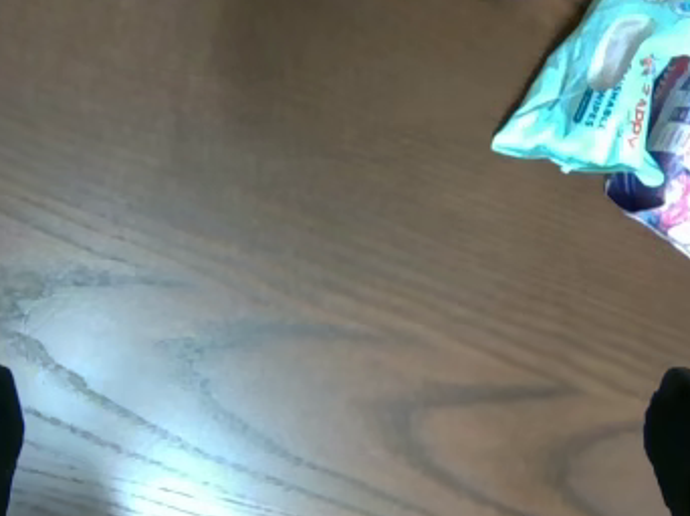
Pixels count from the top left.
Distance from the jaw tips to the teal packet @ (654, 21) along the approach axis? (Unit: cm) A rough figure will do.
Approx. 24cm.
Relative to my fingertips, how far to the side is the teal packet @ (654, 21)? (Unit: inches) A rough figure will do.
Right: 6in.
